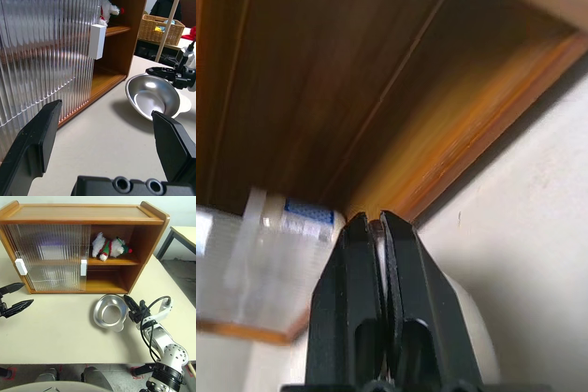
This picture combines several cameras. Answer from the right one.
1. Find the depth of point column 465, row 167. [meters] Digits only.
0.222
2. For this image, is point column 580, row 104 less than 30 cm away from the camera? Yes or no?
yes
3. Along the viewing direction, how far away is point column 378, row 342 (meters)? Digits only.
0.069
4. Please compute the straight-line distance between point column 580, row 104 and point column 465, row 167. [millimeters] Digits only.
69
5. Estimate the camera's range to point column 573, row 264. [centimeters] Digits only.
15.6
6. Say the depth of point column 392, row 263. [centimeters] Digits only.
7.9
